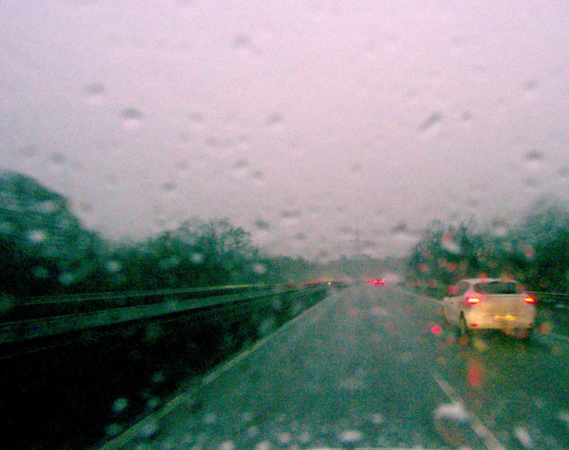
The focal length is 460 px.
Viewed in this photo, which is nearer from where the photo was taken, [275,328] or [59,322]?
[59,322]

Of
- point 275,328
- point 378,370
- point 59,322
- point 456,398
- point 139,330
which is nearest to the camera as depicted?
point 456,398

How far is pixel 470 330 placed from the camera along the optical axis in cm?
955

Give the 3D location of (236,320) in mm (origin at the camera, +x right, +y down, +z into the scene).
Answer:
(-1611, 3393, 16630)

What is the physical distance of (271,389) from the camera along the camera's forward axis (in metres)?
6.16

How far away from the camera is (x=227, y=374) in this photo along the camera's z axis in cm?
767

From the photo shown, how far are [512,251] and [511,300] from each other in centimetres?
107

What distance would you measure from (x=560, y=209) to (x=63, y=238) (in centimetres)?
3654

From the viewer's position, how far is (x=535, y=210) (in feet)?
111

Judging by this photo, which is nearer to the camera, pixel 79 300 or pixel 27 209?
pixel 79 300

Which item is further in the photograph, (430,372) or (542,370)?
(542,370)

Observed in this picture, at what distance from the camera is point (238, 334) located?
1233cm

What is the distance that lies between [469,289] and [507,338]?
1.29 m

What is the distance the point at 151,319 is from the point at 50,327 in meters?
2.82

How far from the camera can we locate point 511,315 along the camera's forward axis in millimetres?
9277

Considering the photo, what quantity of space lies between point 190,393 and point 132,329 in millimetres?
1980

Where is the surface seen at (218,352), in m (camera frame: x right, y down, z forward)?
(-1.27, 2.53, 9.28)

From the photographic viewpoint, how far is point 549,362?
8956 mm

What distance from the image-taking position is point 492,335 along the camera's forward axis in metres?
9.35

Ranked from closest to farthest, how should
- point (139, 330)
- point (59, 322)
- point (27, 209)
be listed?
point (59, 322) → point (139, 330) → point (27, 209)

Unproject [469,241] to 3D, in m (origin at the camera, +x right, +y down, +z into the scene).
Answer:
(22.45, 1.98, 53.17)

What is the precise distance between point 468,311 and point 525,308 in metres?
1.25

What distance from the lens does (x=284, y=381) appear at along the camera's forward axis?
22.2 feet
